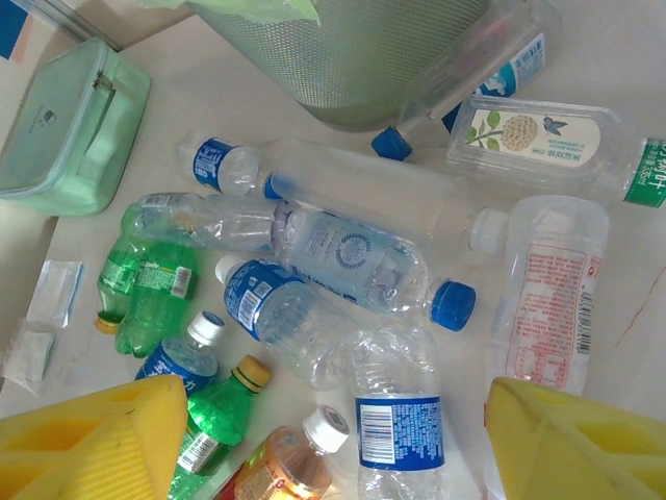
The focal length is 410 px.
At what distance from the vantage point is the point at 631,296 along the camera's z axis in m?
0.25

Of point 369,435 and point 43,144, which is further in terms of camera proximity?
point 43,144

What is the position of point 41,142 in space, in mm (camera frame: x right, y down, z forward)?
(-432, -161, 603)

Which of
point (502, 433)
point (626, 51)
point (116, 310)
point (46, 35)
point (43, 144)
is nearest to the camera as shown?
point (502, 433)

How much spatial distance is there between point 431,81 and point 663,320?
0.747ft

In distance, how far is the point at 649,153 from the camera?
23.5 cm

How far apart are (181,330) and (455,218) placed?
0.32m

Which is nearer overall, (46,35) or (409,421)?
(409,421)

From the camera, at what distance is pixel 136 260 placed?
457 millimetres

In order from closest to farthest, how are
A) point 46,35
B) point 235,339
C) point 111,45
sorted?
point 235,339
point 46,35
point 111,45

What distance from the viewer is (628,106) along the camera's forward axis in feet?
0.94

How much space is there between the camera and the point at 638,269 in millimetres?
257

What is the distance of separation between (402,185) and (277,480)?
8.88 inches

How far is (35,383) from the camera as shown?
56.9 centimetres

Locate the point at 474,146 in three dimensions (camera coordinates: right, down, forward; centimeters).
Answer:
(9.7, -7.0, 27.5)

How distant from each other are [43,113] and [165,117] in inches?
8.03

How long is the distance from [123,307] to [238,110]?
0.922 feet

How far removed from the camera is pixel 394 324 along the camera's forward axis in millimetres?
288

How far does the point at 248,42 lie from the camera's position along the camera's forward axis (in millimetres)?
299

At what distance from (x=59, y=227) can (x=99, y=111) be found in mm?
224

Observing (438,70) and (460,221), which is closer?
(460,221)

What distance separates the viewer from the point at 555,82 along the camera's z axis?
32.0 cm

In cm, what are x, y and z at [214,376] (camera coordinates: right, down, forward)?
(-11.6, 12.6, 40.6)
